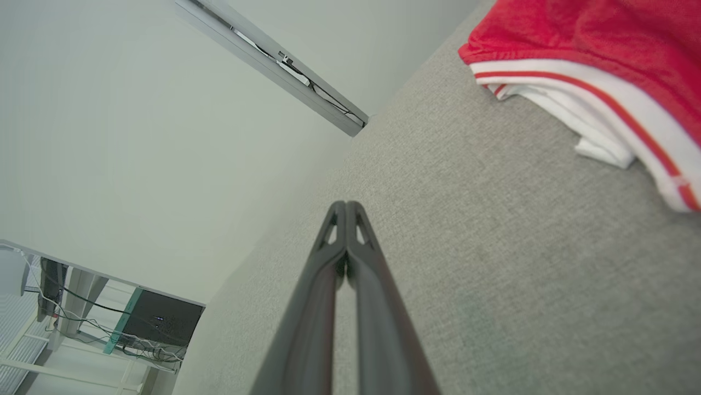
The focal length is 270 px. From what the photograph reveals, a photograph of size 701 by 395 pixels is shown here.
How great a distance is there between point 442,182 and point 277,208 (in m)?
0.70

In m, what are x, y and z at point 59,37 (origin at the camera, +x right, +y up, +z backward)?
(-0.611, 0.331, -0.532)

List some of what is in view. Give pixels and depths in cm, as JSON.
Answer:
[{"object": "white-striped hem", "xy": [580, 82], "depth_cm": 13.1}]

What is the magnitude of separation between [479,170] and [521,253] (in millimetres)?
61

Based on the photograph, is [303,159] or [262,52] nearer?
[262,52]

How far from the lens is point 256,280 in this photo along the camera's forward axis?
44.7 cm

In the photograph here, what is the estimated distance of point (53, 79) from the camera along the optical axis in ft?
1.89

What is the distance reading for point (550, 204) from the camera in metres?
0.13

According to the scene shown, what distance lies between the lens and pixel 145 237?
856 mm

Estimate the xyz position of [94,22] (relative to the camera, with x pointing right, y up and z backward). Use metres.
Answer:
(-0.524, 0.352, -0.527)

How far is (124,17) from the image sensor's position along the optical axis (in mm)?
529

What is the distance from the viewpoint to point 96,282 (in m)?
1.05

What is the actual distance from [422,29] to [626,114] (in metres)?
0.56

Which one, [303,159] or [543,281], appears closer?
[543,281]

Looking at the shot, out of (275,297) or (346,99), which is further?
(346,99)

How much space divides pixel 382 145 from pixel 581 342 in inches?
9.27

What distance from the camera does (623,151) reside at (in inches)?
4.43

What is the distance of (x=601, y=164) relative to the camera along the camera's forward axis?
0.402 feet
